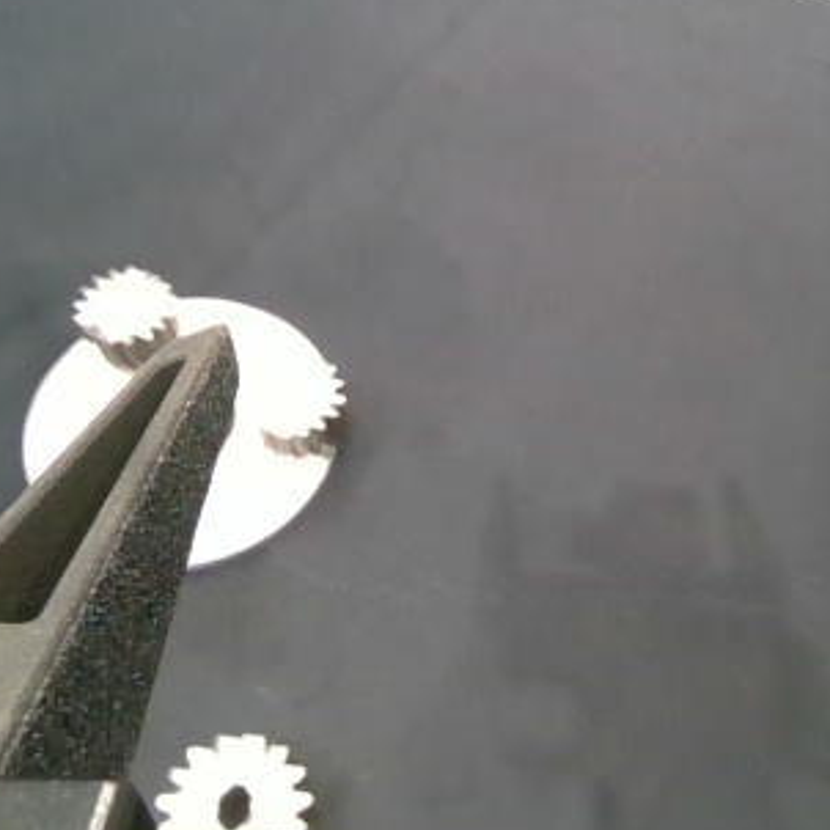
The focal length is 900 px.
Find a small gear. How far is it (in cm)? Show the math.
Location: (237, 803)
Opposite edges: (158, 797), (311, 797)
Size in pixels = 311 - 158 = 153 px
Physical size: about 5.8 cm
Depth = focal length * physical size / size in pixels = 900 * 5.8 / 153 = 34.1 cm
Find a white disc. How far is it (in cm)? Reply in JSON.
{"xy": [267, 482], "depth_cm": 40.4}
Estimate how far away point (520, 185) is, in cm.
52.1
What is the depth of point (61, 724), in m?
0.075
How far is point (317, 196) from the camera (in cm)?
50.8
